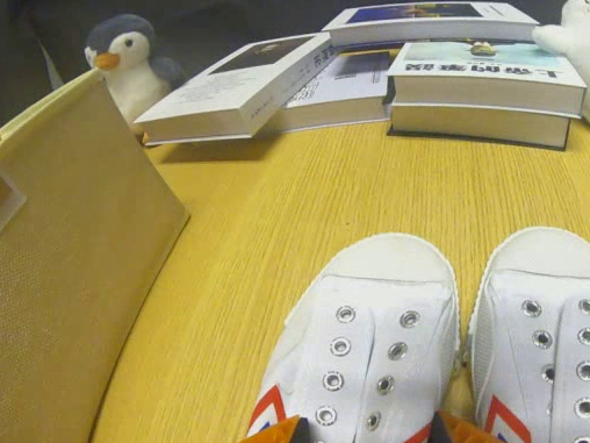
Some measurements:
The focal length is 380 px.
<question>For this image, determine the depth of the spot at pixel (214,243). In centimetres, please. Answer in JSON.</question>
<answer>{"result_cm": 31.3}</answer>
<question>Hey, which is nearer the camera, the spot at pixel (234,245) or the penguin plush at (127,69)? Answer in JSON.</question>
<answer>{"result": "spot at pixel (234,245)"}</answer>
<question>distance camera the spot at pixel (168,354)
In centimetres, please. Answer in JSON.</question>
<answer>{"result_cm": 24.8}</answer>
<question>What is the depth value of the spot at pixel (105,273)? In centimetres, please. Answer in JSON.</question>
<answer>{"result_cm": 25.7}</answer>
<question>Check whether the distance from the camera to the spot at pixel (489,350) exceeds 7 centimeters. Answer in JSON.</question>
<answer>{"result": true}</answer>
